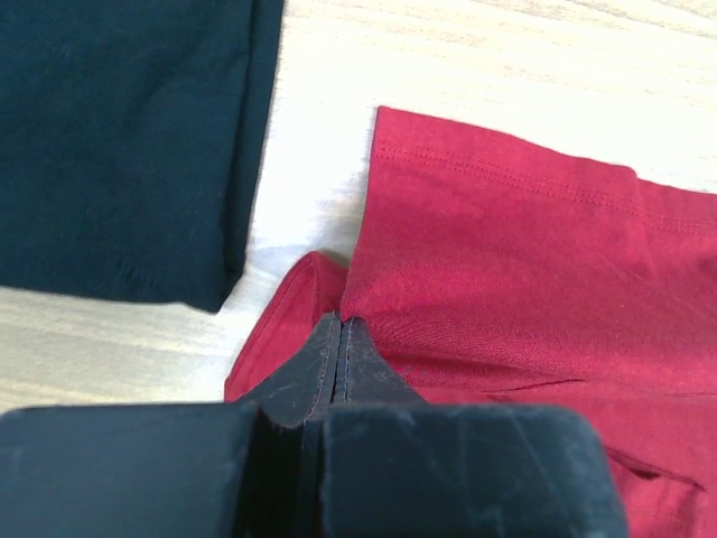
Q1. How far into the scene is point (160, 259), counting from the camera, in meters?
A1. 0.201 m.

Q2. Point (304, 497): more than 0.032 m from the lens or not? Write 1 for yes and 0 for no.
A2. 1

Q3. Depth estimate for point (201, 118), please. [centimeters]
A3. 20.1 cm.

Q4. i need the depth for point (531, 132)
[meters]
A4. 0.225 m.

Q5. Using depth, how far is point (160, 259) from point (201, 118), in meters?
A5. 0.068 m.

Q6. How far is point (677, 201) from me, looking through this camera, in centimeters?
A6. 22.9 cm.

